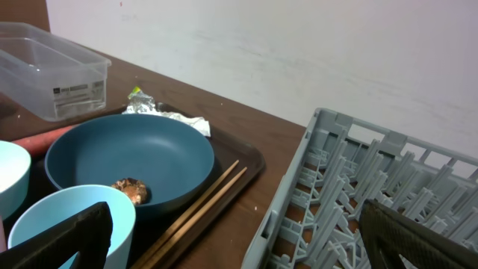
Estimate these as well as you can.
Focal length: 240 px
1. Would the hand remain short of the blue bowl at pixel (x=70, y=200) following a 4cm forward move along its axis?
Yes.
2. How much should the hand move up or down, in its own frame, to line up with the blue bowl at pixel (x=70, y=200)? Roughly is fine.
The TCP, moving up or down in the end effector's frame to center on the blue bowl at pixel (x=70, y=200), needs to go 6cm down.
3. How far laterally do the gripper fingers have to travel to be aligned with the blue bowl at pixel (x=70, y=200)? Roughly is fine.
14cm to the left to line up with the blue bowl at pixel (x=70, y=200).
